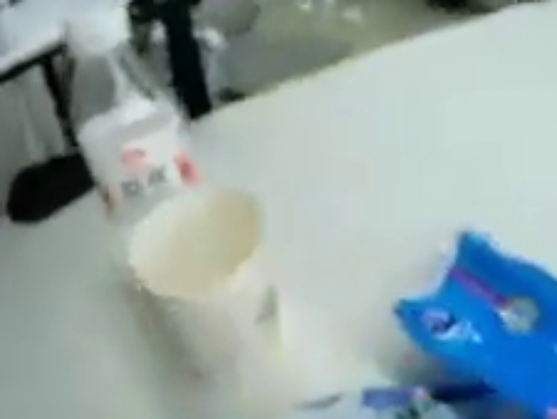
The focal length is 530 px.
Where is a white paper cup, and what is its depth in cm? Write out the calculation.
Pixel: (219, 246)
Opposite edges: (188, 194), (219, 370)
Size in the image = √((219 − 188)² + (370 − 194)²) = 179 px
Physical size ≈ 8.8 cm
Distance = focal length × physical size / size in the image = 530 × 8.8 / 179 = 26.1 cm
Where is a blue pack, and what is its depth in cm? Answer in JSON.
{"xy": [503, 323], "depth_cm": 23.1}
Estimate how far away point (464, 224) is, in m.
0.335
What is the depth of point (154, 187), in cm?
26.9
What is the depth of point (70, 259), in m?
0.373
